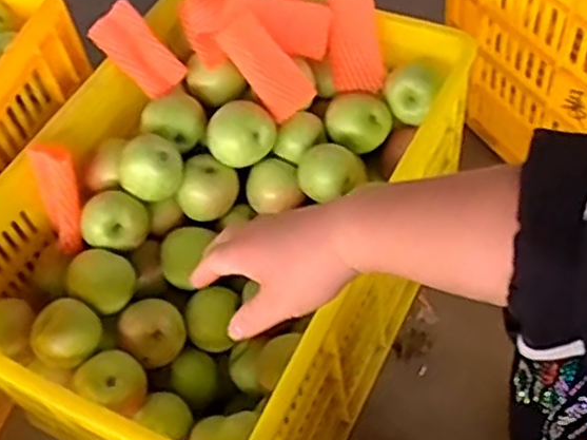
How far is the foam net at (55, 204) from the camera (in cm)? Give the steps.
Endpoints: (44, 143), (76, 252)
True size ~ 11.8 cm
Apparent size = sqrt((76 - 44)**2 + (252 - 143)**2) = 114 px
Focal length ~ 720 px
Depth = focal length * true size / apparent size = 720 * 11.8 / 114 = 74.5 cm
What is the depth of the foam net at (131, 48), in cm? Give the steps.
Endpoints: (103, 16), (173, 89)
True size ~ 11.6 cm
Apparent size = sqrt((173 - 103)**2 + (89 - 16)**2) = 101 px
Depth = focal length * true size / apparent size = 720 * 11.6 / 101 = 82.7 cm
